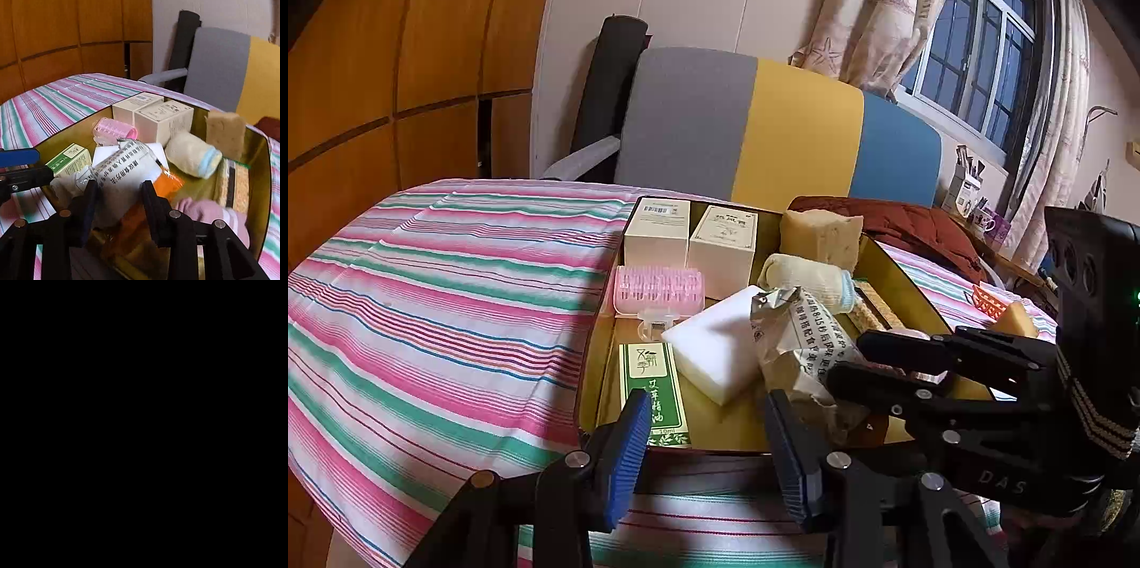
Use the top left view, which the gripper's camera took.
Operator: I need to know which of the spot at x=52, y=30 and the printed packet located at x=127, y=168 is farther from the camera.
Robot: spot at x=52, y=30
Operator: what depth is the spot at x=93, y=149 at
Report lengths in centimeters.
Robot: 23.8
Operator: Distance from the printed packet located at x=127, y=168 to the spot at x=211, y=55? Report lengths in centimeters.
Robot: 96.0
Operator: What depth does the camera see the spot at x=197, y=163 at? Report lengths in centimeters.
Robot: 17.1
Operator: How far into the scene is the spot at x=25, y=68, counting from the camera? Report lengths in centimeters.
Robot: 54.7
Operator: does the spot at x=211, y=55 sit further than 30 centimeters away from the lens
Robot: Yep.
